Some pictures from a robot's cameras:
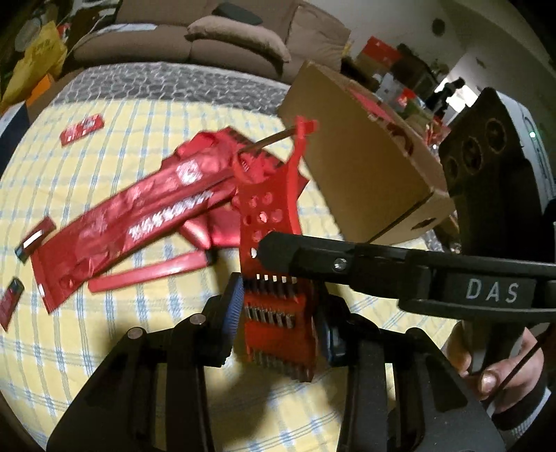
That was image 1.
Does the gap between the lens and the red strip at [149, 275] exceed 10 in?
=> Nope
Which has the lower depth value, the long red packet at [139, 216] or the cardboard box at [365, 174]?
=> The long red packet
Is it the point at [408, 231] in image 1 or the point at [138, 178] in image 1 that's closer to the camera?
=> The point at [138, 178] in image 1
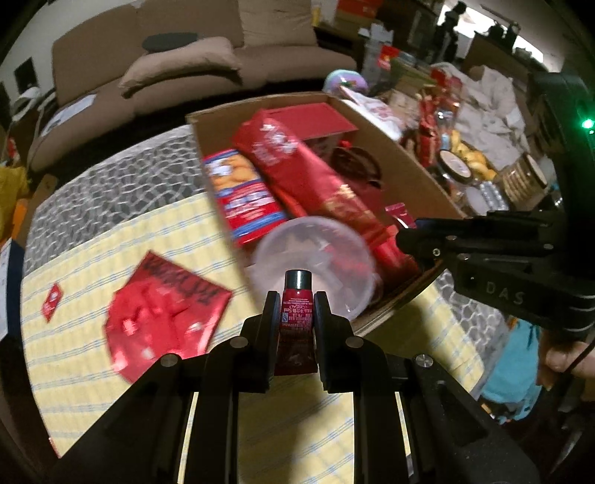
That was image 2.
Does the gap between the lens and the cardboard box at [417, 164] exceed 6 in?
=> Yep
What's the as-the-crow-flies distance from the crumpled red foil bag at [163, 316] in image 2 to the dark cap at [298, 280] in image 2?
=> Approx. 8.5 in
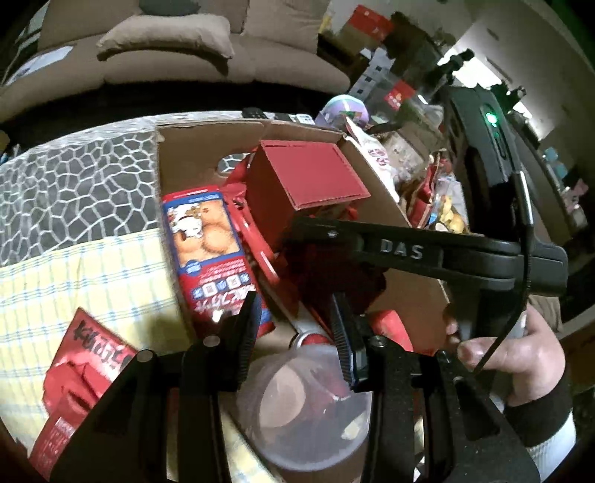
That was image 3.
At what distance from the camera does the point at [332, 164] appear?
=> Approx. 11.0 in
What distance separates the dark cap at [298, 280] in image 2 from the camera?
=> Approx. 4.7 in
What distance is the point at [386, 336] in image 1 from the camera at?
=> Approx. 2.6 in
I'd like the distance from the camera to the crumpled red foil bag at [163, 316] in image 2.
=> Approx. 9.4 in
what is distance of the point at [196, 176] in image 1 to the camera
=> Approx. 7.9 in
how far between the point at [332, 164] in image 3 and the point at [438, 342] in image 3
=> Approx. 10.8 in
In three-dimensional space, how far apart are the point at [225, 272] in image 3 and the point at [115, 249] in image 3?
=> Approx. 6.5 in
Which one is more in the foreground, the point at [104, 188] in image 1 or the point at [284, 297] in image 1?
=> The point at [284, 297] in image 1
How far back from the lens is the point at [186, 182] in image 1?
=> Approx. 7.6 in
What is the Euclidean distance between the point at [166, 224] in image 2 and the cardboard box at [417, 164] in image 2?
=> Approx. 15.4 in
